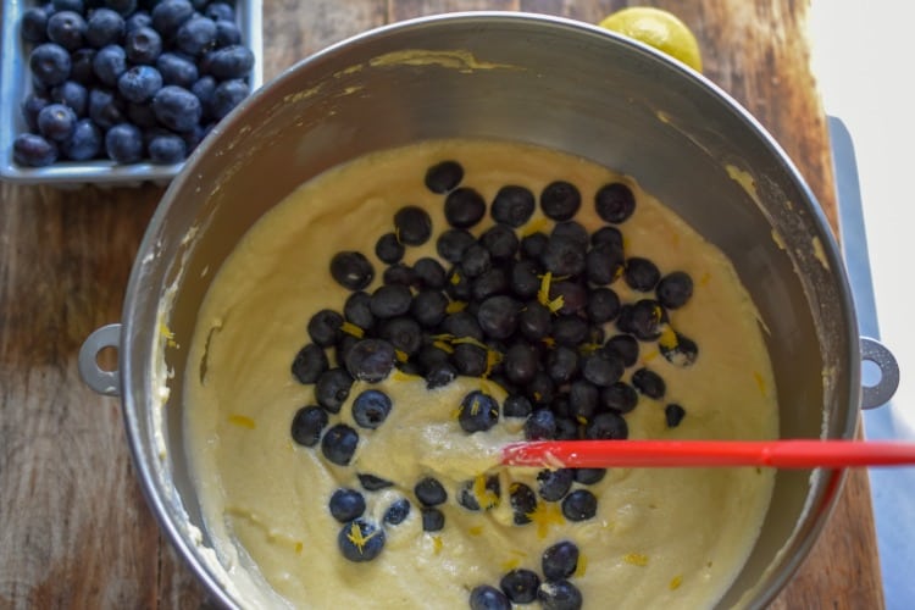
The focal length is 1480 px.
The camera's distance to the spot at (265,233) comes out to 83.1 cm.
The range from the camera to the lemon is 83.7 cm.
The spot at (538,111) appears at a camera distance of 82.8 cm.
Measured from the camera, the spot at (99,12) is 85.2 cm away.
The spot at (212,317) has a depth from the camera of 81.8 cm.
